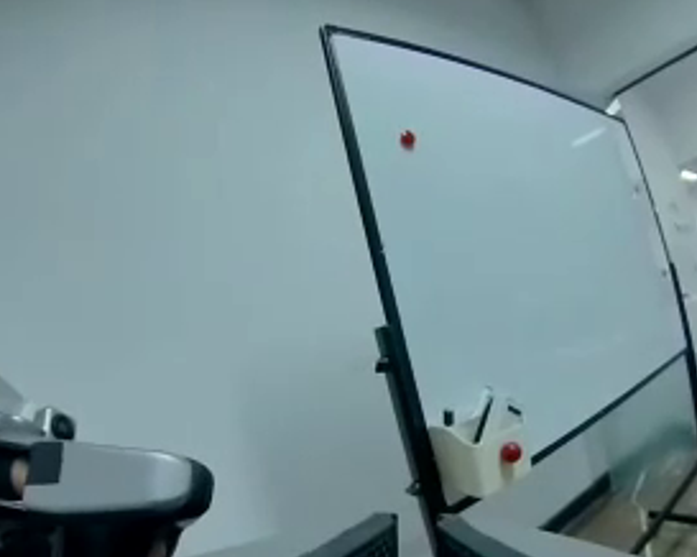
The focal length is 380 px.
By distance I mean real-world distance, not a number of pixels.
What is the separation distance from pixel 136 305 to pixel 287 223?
1.859 ft

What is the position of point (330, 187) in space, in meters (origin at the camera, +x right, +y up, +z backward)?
(-0.073, 0.350, -1.503)

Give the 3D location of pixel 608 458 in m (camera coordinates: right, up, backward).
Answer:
(1.382, -0.967, -1.626)

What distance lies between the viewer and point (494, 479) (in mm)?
473

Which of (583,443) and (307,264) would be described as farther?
(583,443)

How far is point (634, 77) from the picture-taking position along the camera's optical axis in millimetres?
1980

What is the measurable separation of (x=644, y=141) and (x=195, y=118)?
2.643 meters

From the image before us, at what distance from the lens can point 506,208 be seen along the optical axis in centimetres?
77.2

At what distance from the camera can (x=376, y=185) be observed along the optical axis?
64.7 cm

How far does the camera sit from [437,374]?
597 millimetres

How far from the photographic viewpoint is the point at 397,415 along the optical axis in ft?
1.884

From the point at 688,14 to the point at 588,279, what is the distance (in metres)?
2.290

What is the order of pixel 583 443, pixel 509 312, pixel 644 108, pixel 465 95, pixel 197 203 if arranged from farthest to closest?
pixel 644 108 → pixel 583 443 → pixel 197 203 → pixel 465 95 → pixel 509 312

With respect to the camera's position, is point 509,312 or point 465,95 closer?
point 509,312

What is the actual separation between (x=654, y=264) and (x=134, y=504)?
1.457 meters

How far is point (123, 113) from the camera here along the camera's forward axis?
1.280 metres

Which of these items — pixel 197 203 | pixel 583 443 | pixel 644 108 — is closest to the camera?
pixel 197 203

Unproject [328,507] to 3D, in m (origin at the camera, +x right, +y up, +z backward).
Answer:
(-0.093, -0.764, -1.179)

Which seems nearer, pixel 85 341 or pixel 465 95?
pixel 465 95

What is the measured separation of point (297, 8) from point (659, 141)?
2.319m

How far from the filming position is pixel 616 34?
2.022m

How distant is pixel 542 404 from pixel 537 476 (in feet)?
3.806

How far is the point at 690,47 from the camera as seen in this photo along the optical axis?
1605 millimetres
